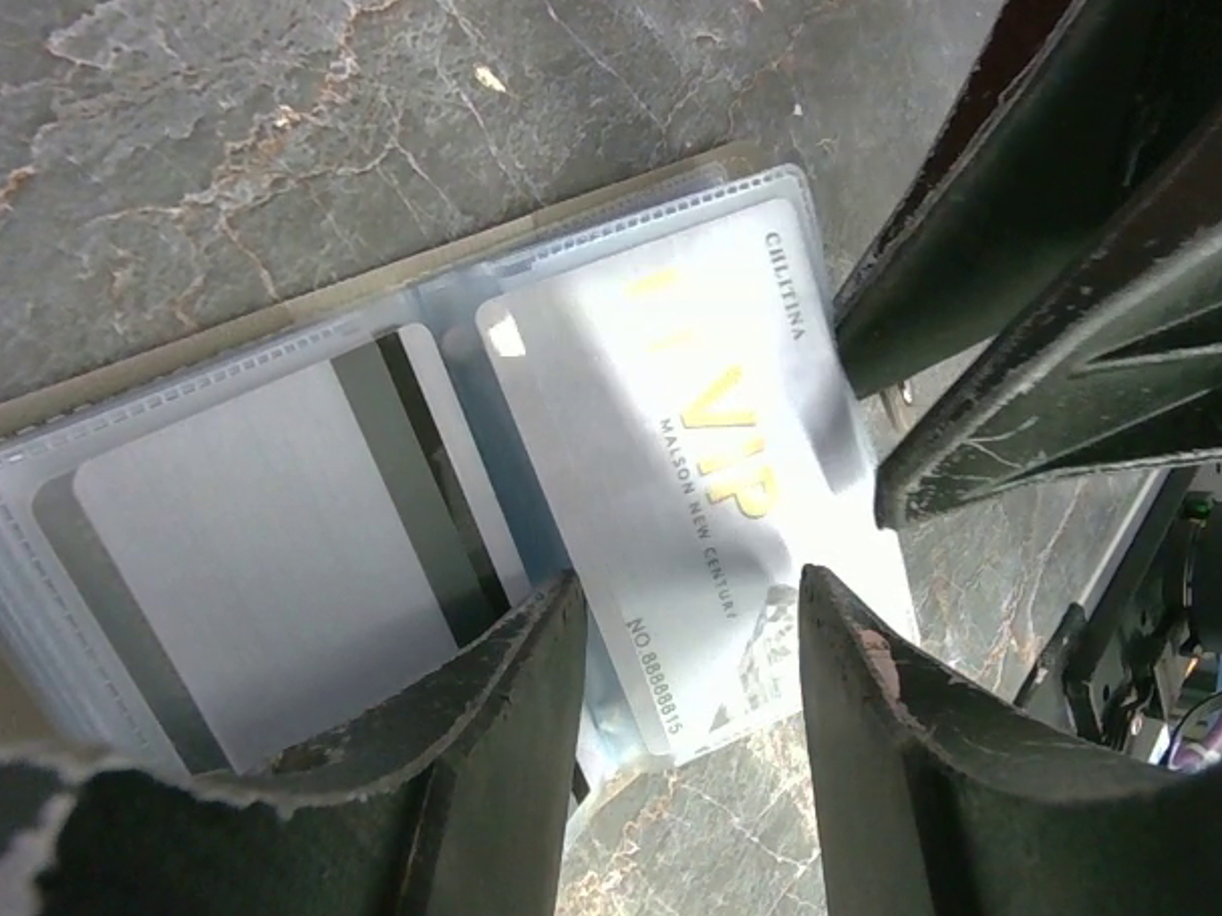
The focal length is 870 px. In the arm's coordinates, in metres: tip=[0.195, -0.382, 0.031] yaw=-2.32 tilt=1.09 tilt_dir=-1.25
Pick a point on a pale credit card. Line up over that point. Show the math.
Pale credit card: pixel (677, 395)
Going straight down, the gripper lands at: (688, 588)
Gap right in the picture ≈ -0.007 m
Gap up in the picture ≈ 0.032 m
Picture right, in the arm's axes = (cos(yaw), sin(yaw)) = (cos(-2.32), sin(-2.32)) = (-0.681, -0.732)
Picture up, in the arm's axes = (-sin(yaw), cos(yaw)) = (0.732, -0.681)
Move = gap right × picture right + gap up × picture up = -0.007 × (-0.681, -0.732) + 0.032 × (0.732, -0.681) = (0.028, -0.017) m
New position = tip + move = (0.195, -0.382) + (0.028, -0.017) = (0.223, -0.399) m
Length of the move = √(0.028² + (-0.017)²) = 0.033 m
Lined up to begin with (within 0.02 m)? 0.033 ≥ 0.02, so no
